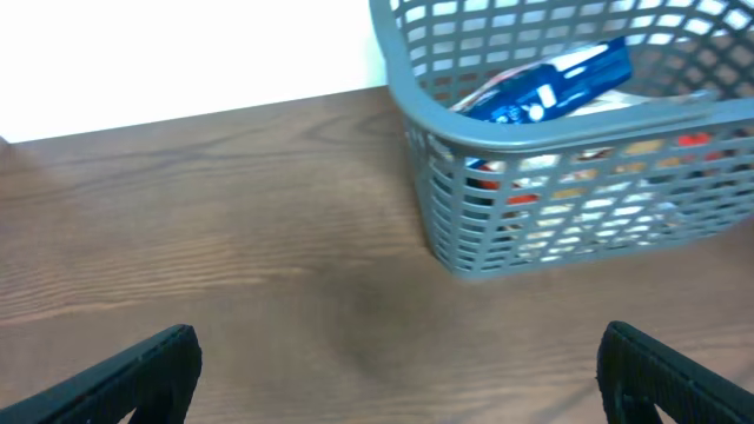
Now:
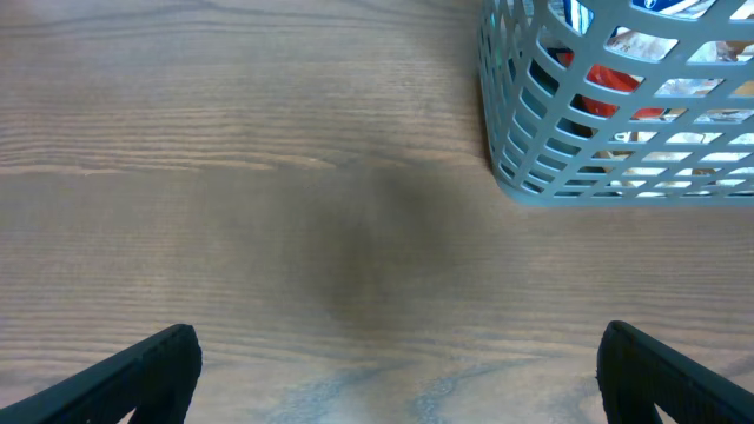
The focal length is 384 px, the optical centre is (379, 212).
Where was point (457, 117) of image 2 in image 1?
[405, 218]
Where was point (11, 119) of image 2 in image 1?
[41, 271]
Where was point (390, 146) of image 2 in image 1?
[356, 249]
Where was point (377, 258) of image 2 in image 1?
[357, 341]
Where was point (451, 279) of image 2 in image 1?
[418, 349]
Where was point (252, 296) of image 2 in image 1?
[259, 390]
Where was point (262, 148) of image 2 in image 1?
[254, 265]
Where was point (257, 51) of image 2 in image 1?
[242, 187]
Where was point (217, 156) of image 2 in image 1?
[218, 277]
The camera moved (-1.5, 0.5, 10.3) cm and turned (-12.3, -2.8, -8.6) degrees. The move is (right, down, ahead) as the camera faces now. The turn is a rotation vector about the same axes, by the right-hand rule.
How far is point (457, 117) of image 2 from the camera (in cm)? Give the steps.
Match in image 1: (405, 218)
Lens distortion: small
With the camera's turn undone = (405, 218) rotated by (12.3, 2.8, 8.6) degrees = (430, 140)
Shift in x = 430 − 457 = -27 px
Pixels from centre = 430 − 379 = 51 px
Depth = (focal length × move right − pixels from centre × move ahead) ÷ shift = (384 × (-1.5) − 51 × 10.3) ÷ (-27) = (-576 − 525.3) ÷ (-27) = -1101.3 ÷ (-27) = 40.8 cm
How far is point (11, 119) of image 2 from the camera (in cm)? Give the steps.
Match in image 1: (41, 271)
Lens distortion: small
With the camera's turn undone = (41, 271) rotated by (12.3, 2.8, 8.6) degrees = (73, 140)
Shift in x = 73 − 11 = 62 px
Pixels from centre = 73 − 379 = -306 px
Depth = (focal length × move right − pixels from centre × move ahead) ÷ shift = (384 × (-1.5) − (-306) × 10.3) ÷ 62 = (-576 − (-3151.8)) ÷ 62 = 2575.8 ÷ 62 = 41.5 cm
